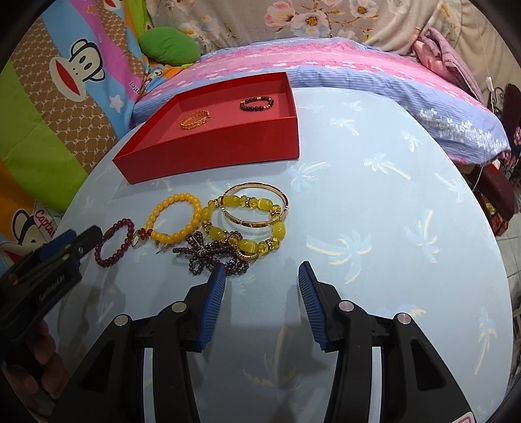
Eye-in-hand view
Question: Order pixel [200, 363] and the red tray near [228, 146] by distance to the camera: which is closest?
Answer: Pixel [200, 363]

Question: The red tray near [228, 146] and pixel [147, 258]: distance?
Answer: 0.137 m

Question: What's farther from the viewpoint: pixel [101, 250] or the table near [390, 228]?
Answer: Pixel [101, 250]

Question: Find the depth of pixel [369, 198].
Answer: 0.162 m

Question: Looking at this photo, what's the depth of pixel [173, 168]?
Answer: 0.222 m

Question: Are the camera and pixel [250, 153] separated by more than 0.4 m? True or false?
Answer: False

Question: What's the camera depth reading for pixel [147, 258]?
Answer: 0.167 m

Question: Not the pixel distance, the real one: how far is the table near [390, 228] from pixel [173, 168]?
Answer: 0.238 m

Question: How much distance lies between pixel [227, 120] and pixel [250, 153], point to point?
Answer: 0.144 m

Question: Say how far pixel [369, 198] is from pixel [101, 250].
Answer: 0.296 m

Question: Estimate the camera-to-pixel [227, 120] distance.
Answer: 0.303 m

